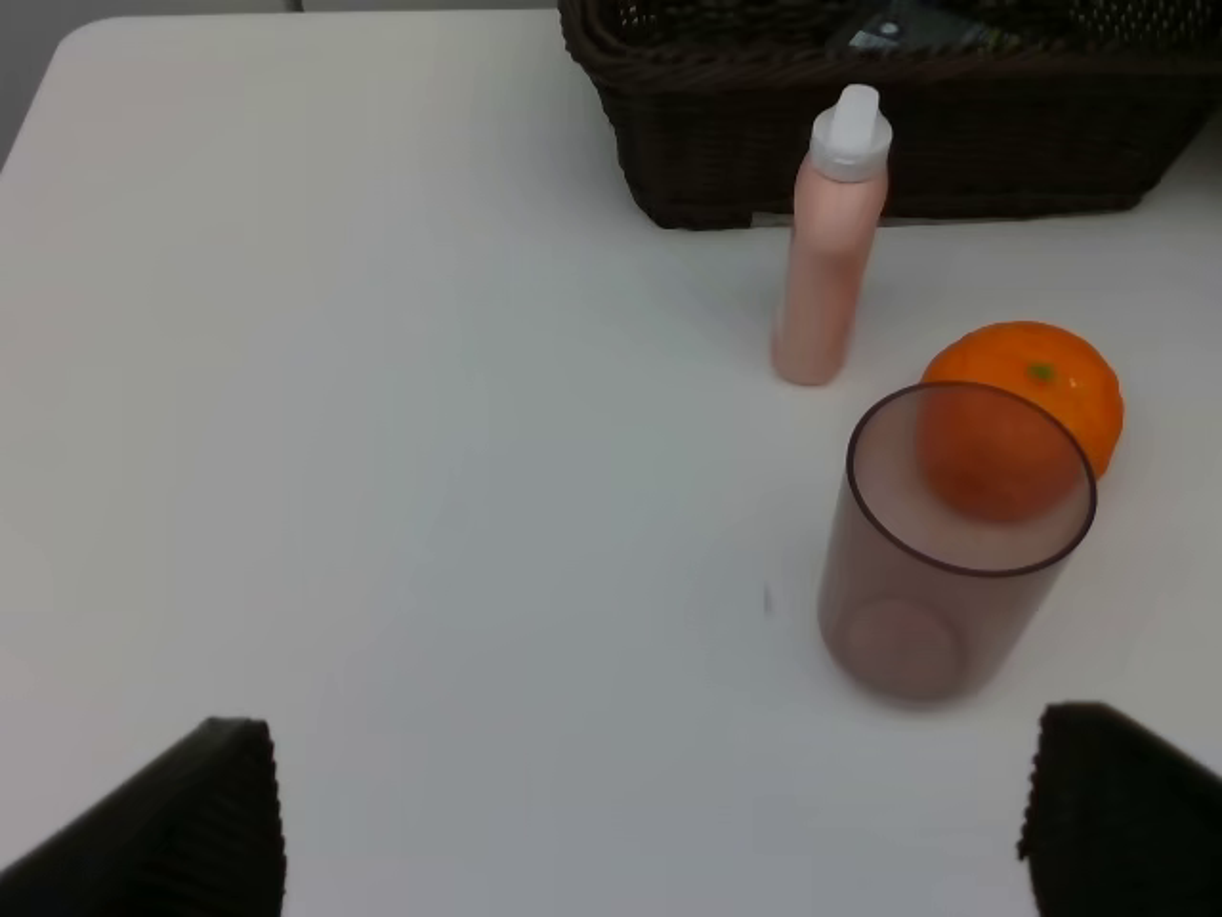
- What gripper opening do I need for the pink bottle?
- 0.030m.
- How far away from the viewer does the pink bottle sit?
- 0.429m.
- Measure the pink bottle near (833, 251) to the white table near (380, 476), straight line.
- 0.194m.
